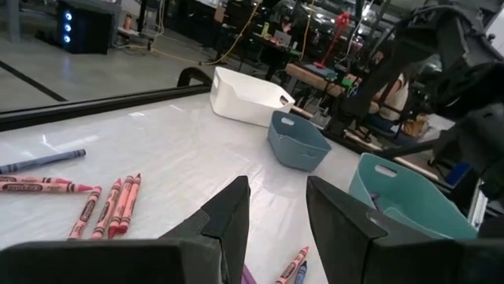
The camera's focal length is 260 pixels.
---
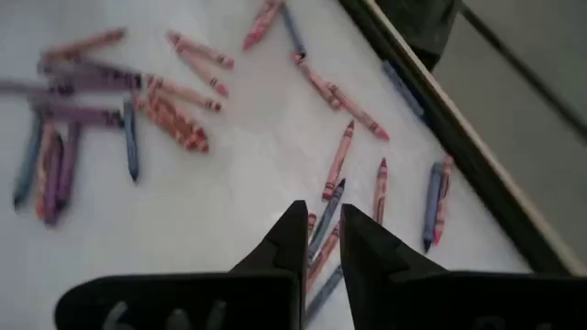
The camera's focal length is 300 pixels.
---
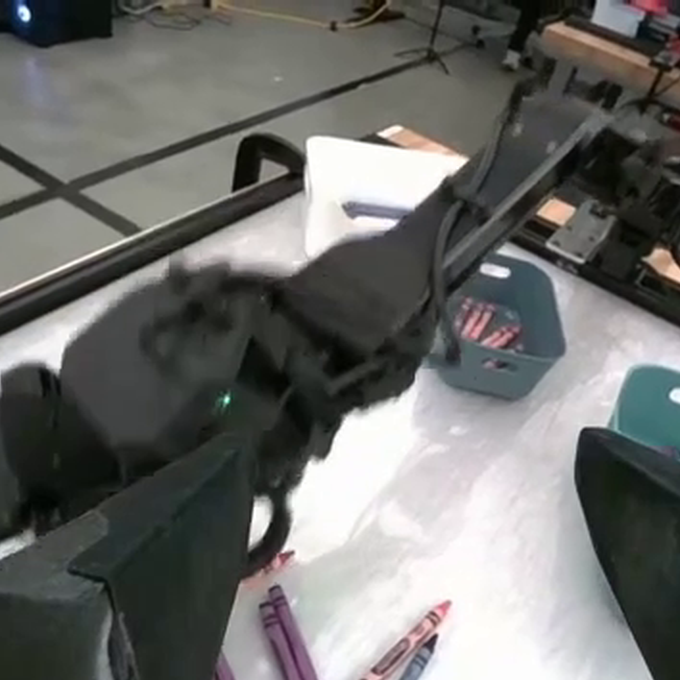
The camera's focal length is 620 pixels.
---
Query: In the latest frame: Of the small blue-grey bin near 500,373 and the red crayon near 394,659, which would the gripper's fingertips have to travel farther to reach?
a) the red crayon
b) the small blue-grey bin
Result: b)
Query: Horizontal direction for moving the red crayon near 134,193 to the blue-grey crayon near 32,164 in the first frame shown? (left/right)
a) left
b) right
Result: a)
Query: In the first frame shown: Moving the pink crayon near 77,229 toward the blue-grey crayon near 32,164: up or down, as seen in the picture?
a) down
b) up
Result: b)
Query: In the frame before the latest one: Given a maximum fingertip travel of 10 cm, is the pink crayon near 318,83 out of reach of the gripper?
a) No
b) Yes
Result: b)
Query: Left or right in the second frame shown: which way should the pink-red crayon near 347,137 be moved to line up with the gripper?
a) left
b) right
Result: a)
